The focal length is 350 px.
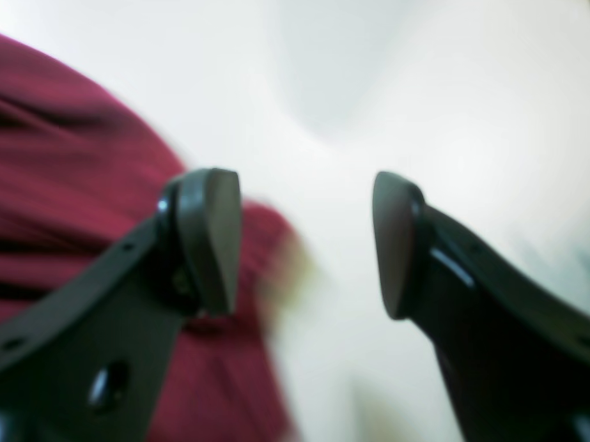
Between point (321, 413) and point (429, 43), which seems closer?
point (321, 413)

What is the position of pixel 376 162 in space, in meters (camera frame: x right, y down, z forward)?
(0.057, -0.041, 0.243)

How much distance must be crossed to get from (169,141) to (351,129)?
0.395 feet

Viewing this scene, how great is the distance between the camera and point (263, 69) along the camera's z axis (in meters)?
0.24

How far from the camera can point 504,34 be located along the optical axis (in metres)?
0.31

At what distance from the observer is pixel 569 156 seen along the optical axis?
0.29m

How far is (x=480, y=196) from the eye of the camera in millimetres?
260

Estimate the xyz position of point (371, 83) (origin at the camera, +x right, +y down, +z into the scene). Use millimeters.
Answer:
(56, -101, 257)

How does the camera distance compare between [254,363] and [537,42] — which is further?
[537,42]

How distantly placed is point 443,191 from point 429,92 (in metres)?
0.08

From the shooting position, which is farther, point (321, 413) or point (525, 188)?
point (525, 188)

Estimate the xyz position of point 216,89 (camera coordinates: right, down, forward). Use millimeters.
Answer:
(-50, -84, 225)

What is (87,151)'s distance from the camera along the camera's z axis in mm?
199

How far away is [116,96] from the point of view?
0.680 feet

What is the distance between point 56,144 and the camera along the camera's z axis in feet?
0.64

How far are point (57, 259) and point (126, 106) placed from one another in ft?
0.30

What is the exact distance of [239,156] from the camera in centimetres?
21.9

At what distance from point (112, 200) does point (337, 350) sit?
0.507ft

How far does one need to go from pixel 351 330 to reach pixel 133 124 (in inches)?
6.98

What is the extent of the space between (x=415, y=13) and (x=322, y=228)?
202 millimetres

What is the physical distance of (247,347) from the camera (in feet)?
0.64
